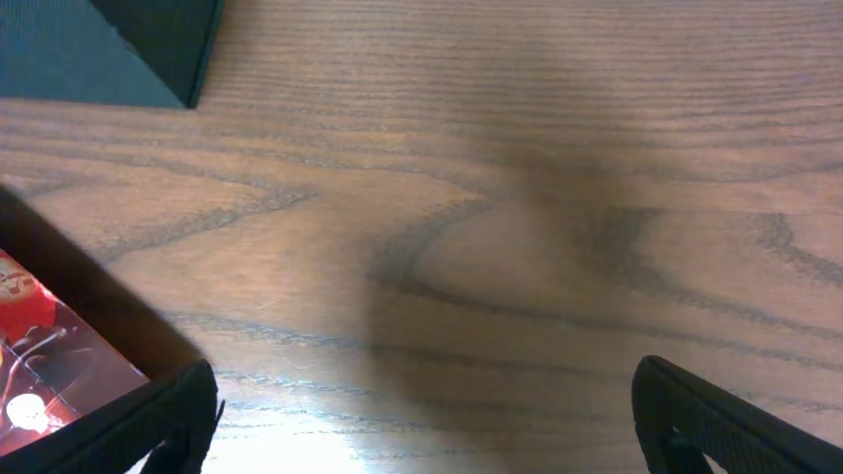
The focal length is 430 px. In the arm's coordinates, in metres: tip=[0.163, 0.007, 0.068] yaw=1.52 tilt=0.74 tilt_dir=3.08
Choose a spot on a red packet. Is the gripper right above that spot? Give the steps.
Red packet: at (54, 356)
Where the gripper would land: (416, 384)
Error right in the image ≈ -0.121 m
Error up in the image ≈ 0.009 m
Image right, in the arm's axes = (cos(yaw), sin(yaw)) = (cos(1.52), sin(1.52)) = (0.051, 0.999)
Image up, in the arm's axes = (-sin(yaw), cos(yaw)) = (-0.999, 0.051)
Move = error right × image right + error up × image up = -0.121 × (0.051, 0.999) + 0.009 × (-0.999, 0.051) = (-0.015, -0.120) m
Goal = tip + move = (0.163, 0.007) + (-0.015, -0.120) = (0.148, -0.113) m
Distance to move = √((-0.015)² + (-0.120)²) = 0.121 m
Lined up (within 0.02 m)? 0.121 ≥ 0.02, so no
